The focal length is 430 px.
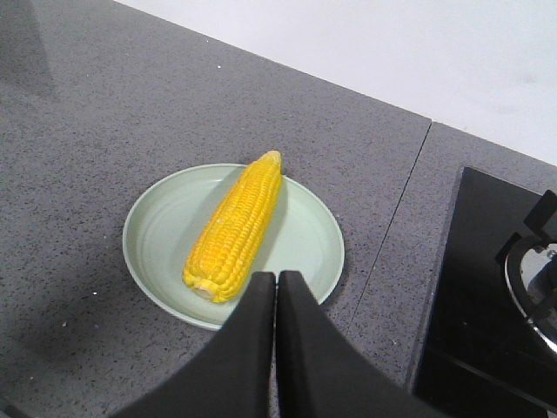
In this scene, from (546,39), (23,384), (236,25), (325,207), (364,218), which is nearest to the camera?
(23,384)

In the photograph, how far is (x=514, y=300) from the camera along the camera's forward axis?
0.407 meters

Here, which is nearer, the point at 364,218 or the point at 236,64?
the point at 364,218

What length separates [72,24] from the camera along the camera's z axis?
26.97 inches

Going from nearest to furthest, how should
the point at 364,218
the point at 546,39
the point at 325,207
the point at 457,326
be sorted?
the point at 457,326 < the point at 325,207 < the point at 364,218 < the point at 546,39

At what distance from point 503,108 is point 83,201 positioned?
55.4cm

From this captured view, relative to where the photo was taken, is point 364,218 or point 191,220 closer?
point 191,220

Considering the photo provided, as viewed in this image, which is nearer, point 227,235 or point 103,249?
point 227,235

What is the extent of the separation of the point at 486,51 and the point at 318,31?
0.782 feet

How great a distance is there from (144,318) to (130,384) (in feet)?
0.169

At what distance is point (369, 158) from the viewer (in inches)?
21.86

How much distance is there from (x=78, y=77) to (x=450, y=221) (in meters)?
0.503

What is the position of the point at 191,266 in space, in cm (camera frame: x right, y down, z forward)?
(-6.7, 5.5, 33.4)

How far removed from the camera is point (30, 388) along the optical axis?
0.939 ft

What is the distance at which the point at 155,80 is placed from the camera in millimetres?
604

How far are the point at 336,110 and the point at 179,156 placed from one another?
0.256 metres

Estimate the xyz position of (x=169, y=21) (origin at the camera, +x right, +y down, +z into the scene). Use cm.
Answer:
(-19.3, -30.6, 76.1)

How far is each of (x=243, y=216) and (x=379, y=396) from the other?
308 mm

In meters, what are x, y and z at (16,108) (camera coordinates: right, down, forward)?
(-0.304, -0.101, 0.503)

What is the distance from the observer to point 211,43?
28.50 inches

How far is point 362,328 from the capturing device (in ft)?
1.192

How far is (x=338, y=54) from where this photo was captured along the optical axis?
667mm

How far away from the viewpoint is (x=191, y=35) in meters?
0.734
